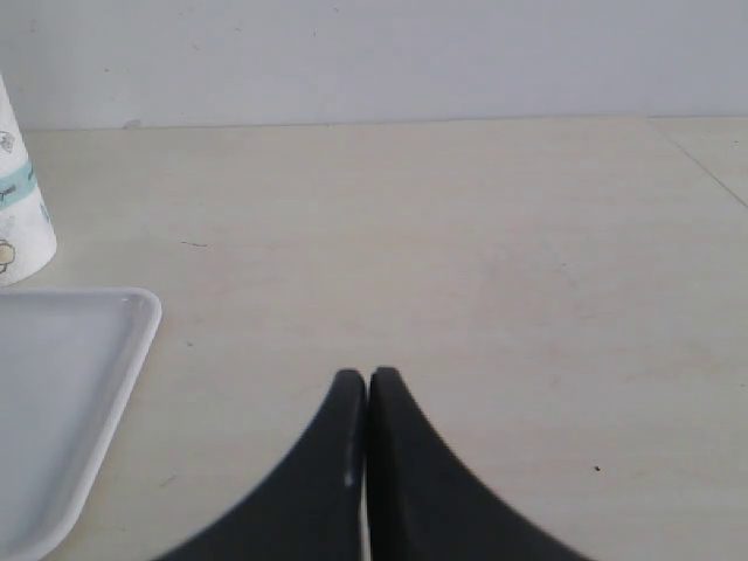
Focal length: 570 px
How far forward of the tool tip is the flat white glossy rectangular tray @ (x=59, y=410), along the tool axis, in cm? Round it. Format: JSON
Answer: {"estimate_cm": 17}
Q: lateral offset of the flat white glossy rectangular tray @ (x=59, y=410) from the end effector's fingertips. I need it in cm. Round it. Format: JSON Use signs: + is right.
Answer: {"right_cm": -17}
